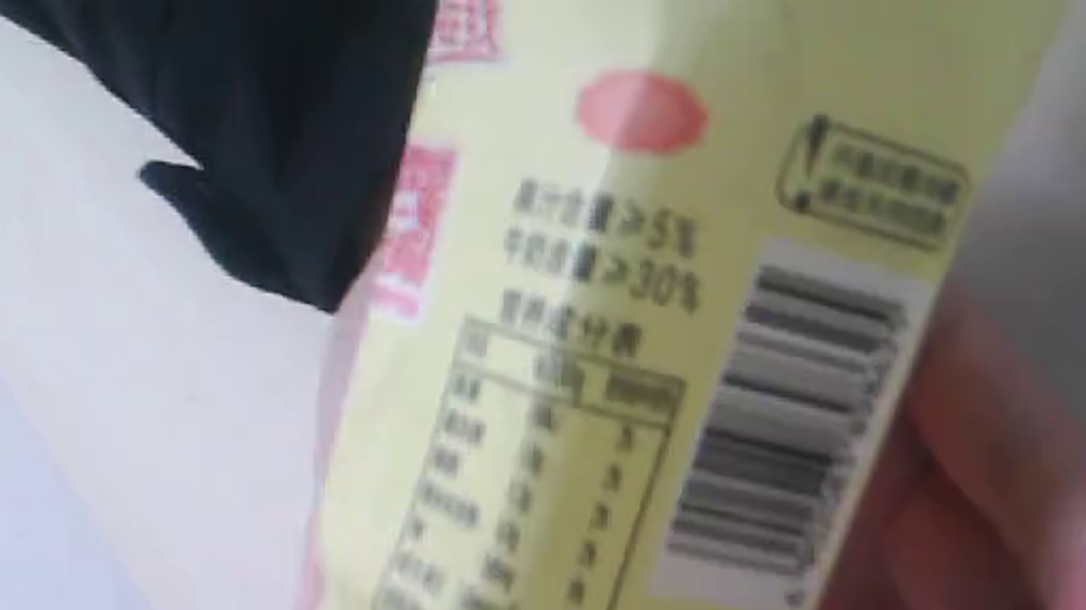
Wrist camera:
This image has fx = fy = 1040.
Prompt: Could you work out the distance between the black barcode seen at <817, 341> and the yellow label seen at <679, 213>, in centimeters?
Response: roughly 1.5 centimeters

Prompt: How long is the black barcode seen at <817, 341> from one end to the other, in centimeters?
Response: Somewhere around 2.4 centimeters.

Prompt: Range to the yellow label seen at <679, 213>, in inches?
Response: Around 3.0 inches.

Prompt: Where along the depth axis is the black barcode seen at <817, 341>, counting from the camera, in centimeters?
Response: Looks like 8.2 centimeters.

